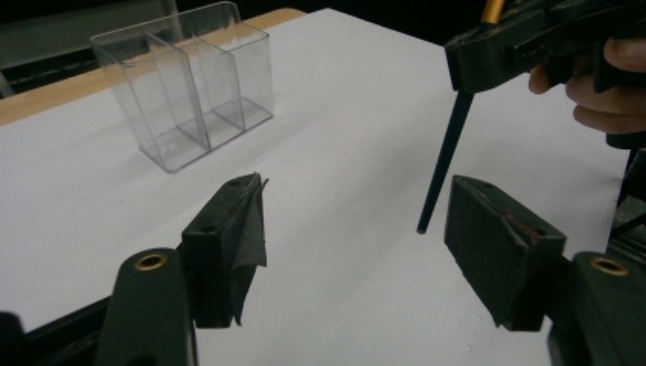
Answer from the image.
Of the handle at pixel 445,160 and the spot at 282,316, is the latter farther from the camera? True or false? True
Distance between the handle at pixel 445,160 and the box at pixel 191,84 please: The estimated distance from the box at pixel 191,84 to the handle at pixel 445,160 is 0.200 m.
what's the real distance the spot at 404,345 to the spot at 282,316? The Euclidean distance from the spot at 404,345 to the spot at 282,316 measures 0.076 m.
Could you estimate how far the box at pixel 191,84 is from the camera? Looking through the camera, the box at pixel 191,84 is about 0.258 m away.
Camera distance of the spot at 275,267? The scene depth at the spot at 275,267 is 0.231 m.
